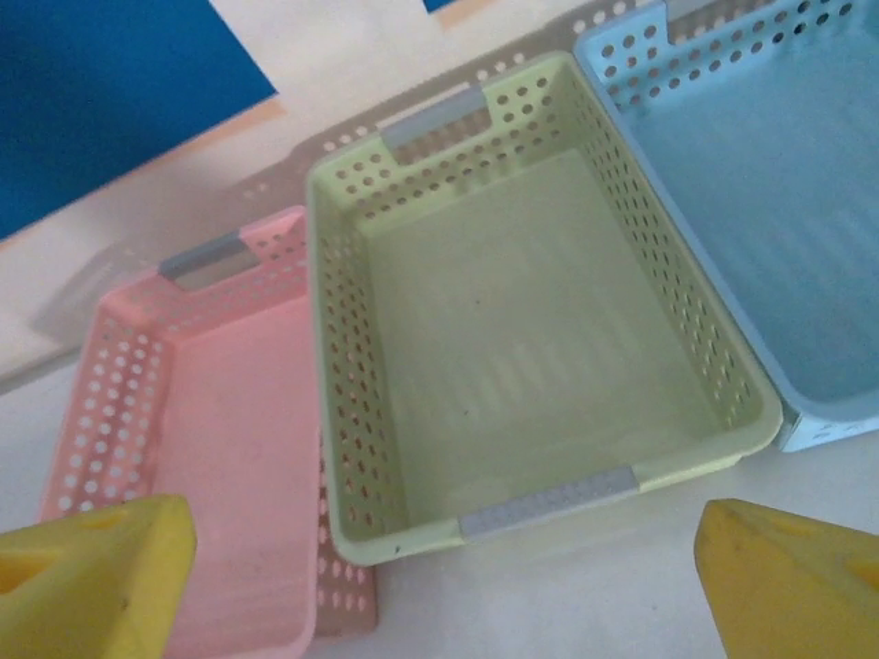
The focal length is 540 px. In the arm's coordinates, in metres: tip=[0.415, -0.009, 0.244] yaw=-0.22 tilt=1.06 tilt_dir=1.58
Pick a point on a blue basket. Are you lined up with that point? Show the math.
Blue basket: pixel (749, 120)
Going straight down, the gripper lands at: (606, 614)
Offset right in the picture: about 0.145 m
Offset up in the picture: about 0.307 m
Picture right, in the arm's axes = (cos(yaw), sin(yaw)) = (cos(-0.22), sin(-0.22)) = (0.976, -0.218)
Picture up, in the arm's axes = (-sin(yaw), cos(yaw)) = (0.218, 0.976)
Move = offset right * picture right + offset up * picture up = 0.145 * (0.976, -0.218) + 0.307 * (0.218, 0.976) = (0.208, 0.268) m
Goal = tip + move = (0.415, -0.009) + (0.208, 0.268) = (0.623, 0.259) m
Length of the move = sqrt(0.208^2 + 0.268^2) = 0.339 m
Lined up (within 0.02 m)? 0.339 >= 0.02, so no
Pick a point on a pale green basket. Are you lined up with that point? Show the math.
Pale green basket: pixel (532, 357)
Going straight down, the gripper lands at: (606, 614)
Offset right in the picture: about -0.026 m
Offset up in the picture: about 0.151 m
Picture right, in the arm's axes = (cos(yaw), sin(yaw)) = (cos(-0.22), sin(-0.22)) = (0.976, -0.218)
Picture up, in the arm's axes = (-sin(yaw), cos(yaw)) = (0.218, 0.976)
Move = offset right * picture right + offset up * picture up = -0.026 * (0.976, -0.218) + 0.151 * (0.218, 0.976) = (0.008, 0.153) m
Goal = tip + move = (0.415, -0.009) + (0.008, 0.153) = (0.423, 0.144) m
Length of the move = sqrt(0.008^2 + 0.153^2) = 0.153 m
Lined up (within 0.02 m)? 0.153 >= 0.02, so no
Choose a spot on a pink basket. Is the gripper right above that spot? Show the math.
Pink basket: pixel (194, 404)
Going straight down, the gripper lands at: (606, 614)
Offset right in the picture: about -0.314 m
Offset up in the picture: about 0.161 m
Picture right, in the arm's axes = (cos(yaw), sin(yaw)) = (cos(-0.22), sin(-0.22)) = (0.976, -0.218)
Picture up, in the arm's axes = (-sin(yaw), cos(yaw)) = (0.218, 0.976)
Move = offset right * picture right + offset up * picture up = -0.314 * (0.976, -0.218) + 0.161 * (0.218, 0.976) = (-0.271, 0.226) m
Goal = tip + move = (0.415, -0.009) + (-0.271, 0.226) = (0.144, 0.217) m
Length of the move = sqrt((-0.271)^2 + 0.226^2) = 0.353 m
Lined up (within 0.02 m)? 0.353 >= 0.02, so no
